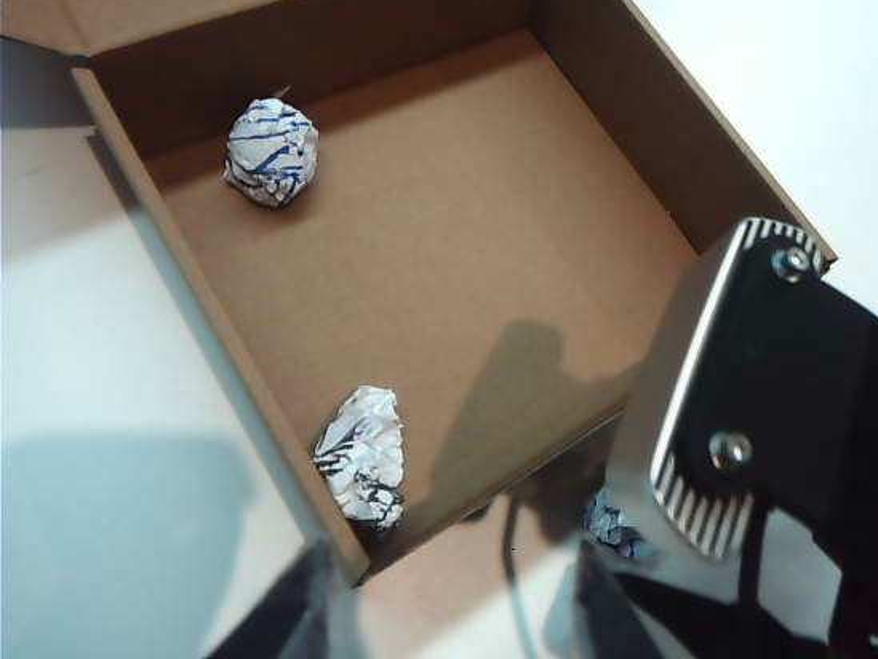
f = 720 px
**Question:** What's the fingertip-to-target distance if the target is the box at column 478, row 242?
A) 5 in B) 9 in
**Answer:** B

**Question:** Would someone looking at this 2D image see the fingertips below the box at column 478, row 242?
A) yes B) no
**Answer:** A

